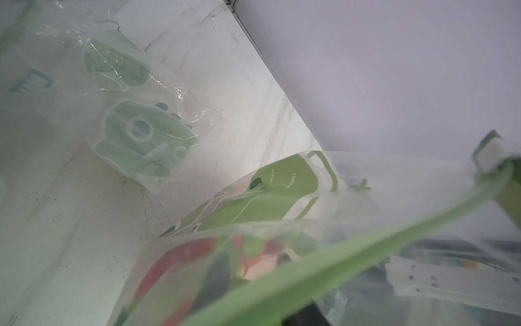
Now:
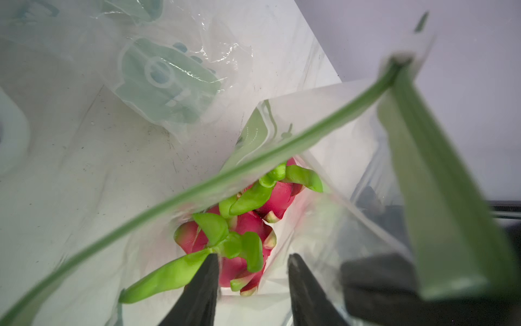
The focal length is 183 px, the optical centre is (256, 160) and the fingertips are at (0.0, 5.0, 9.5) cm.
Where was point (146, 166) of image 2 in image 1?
[116, 215]
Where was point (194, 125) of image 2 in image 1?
[168, 175]
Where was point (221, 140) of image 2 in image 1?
[195, 187]
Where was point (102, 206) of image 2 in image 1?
[66, 257]
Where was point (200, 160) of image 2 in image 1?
[172, 207]
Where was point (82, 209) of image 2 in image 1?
[44, 262]
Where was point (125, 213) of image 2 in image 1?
[89, 264]
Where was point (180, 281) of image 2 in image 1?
out of view
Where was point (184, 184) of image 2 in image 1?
[153, 232]
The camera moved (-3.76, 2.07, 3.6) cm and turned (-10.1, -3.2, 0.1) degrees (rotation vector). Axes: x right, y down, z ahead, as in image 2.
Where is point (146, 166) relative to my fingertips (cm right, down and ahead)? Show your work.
Same point in image 1: (116, 215)
Lens distortion: small, but non-square pixels can throw off triangulation
Depth ~ 27.1 cm
Right of the camera = (x - centre x) * depth / focal length = (146 - 256) * 27.1 / 183 = -16.3 cm
Down from the camera = (y - centre y) * depth / focal length = (166 - 160) * 27.1 / 183 = 0.9 cm
Offset = (right, down, depth) - fingertips = (-16.3, 0.9, 27.1) - (0.0, 5.0, 9.5) = (-16.3, -4.1, 17.6) cm
Is that point where the fingertips would close? no
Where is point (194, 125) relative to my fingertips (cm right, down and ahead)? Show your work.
Same point in image 1: (168, 175)
Lens distortion: small, but non-square pixels can throw off triangulation
Depth ~ 31.4 cm
Right of the camera ~ -10.6 cm
Down from the camera ~ -5.6 cm
Offset = (right, down, depth) - fingertips = (-10.6, -5.6, 31.4) - (0.0, 5.0, 9.5) = (-10.6, -10.6, 21.9) cm
Is that point where the fingertips would close? no
